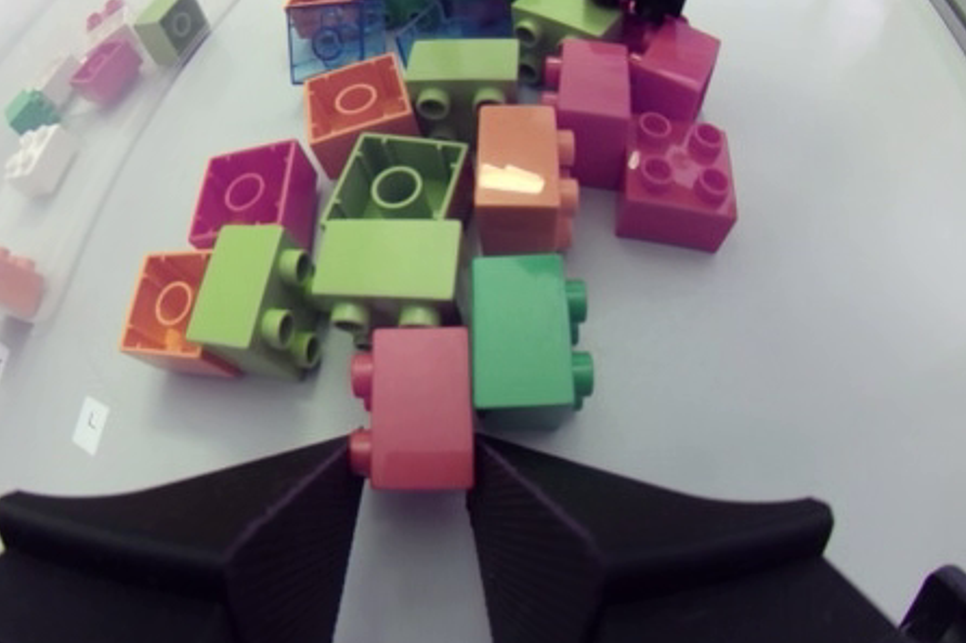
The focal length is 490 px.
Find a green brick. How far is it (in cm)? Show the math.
Pixel: (531, 375)
Edge pixels: (471, 344), (575, 340)
Size in the image = sqrt((575 - 471)^2 + (344 - 340)^2) = 104 px
Actual size: about 2.0 cm
Depth = focal length * actual size / size in the image = 490 * 2.0 / 104 = 9.4 cm
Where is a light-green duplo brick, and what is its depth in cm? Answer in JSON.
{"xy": [464, 70], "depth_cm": 12.3}
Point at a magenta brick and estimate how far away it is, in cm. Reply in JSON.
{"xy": [676, 208], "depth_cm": 11.0}
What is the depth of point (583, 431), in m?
0.11
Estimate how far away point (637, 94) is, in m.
0.12
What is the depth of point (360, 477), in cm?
10.7
